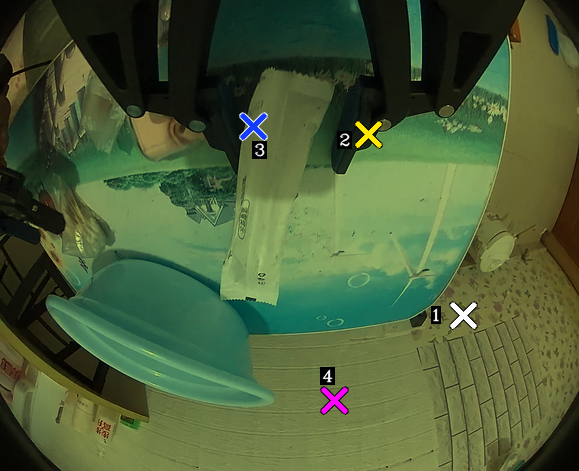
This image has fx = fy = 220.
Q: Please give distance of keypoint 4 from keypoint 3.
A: 71.0 cm
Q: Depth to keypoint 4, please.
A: 50.0 cm
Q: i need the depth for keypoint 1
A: 67.1 cm
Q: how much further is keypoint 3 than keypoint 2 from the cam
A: 2.4 cm
